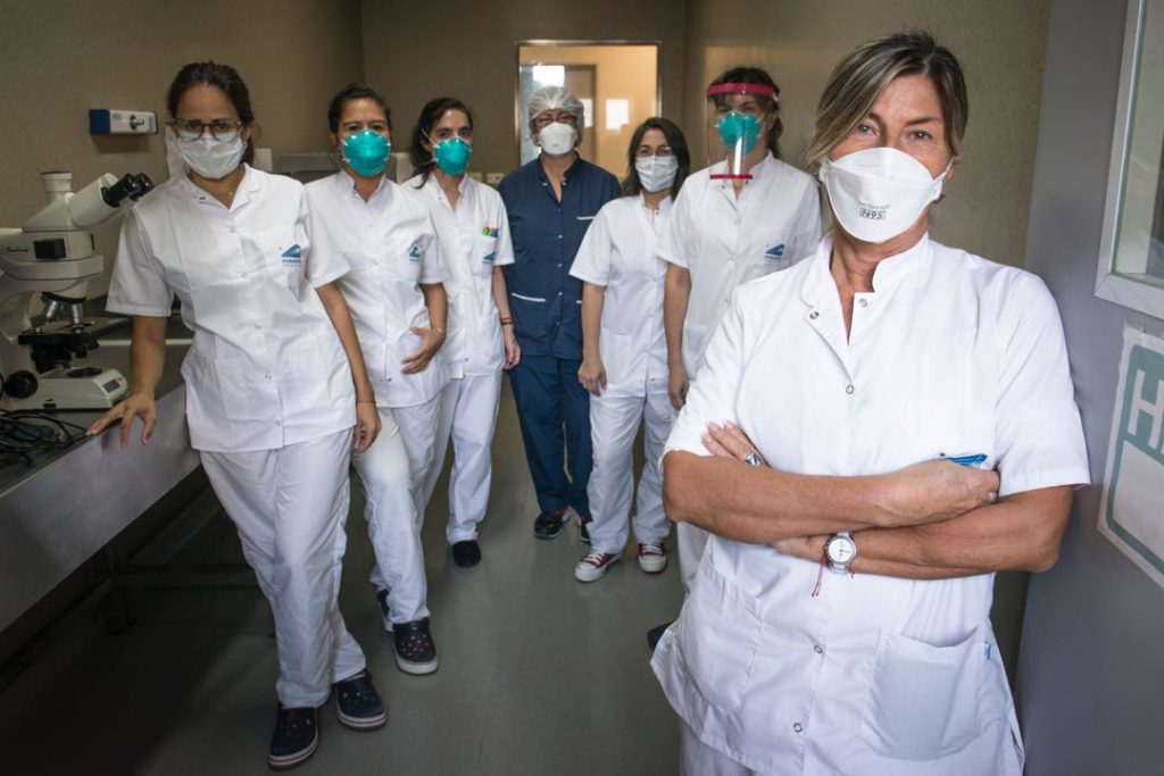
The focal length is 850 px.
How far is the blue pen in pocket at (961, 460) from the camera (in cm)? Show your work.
Edges: (941, 458), (987, 458)
Physical span ≈ 5.2 cm
Apparent span = 987 - 941 = 46 px
Distance = focal length × physical span / apparent span = 850 × 5.2 / 46 = 96.1 cm
